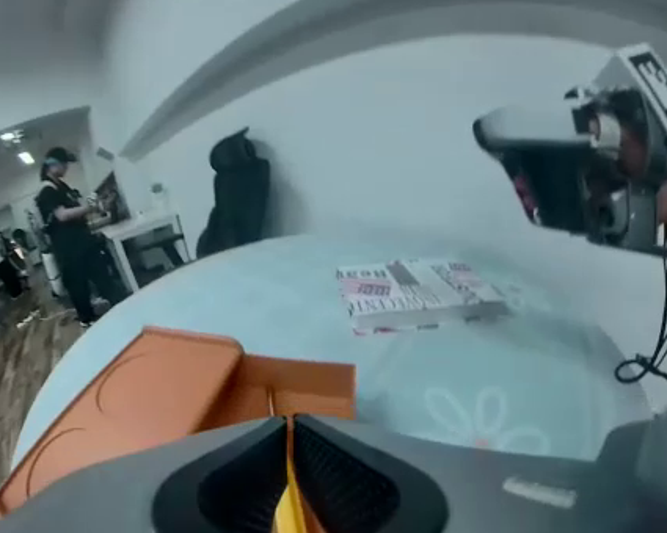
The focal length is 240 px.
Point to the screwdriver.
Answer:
(289,510)

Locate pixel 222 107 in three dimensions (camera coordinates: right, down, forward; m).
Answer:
(-0.515, -0.834, 1.028)

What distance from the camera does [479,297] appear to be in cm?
37.1

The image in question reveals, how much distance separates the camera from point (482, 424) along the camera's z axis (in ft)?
0.660

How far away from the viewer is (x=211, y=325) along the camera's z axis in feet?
1.123

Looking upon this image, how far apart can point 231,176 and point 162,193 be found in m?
1.168

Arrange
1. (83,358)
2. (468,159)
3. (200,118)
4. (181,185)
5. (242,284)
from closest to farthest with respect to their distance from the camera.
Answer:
1. (83,358)
2. (242,284)
3. (468,159)
4. (200,118)
5. (181,185)

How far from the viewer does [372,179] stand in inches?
31.62

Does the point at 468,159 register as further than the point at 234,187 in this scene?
No

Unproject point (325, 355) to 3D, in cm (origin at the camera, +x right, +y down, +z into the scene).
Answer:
(-0.8, 11.4, 29.4)

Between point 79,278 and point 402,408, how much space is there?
234.5 centimetres

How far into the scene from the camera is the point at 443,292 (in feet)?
1.261

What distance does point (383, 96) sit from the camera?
2.237 ft

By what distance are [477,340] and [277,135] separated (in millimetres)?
995

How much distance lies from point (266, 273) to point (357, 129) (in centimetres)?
58.5

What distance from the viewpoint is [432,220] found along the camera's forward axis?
742 millimetres

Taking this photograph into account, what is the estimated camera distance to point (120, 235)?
50.88 inches

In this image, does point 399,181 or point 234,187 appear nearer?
point 399,181
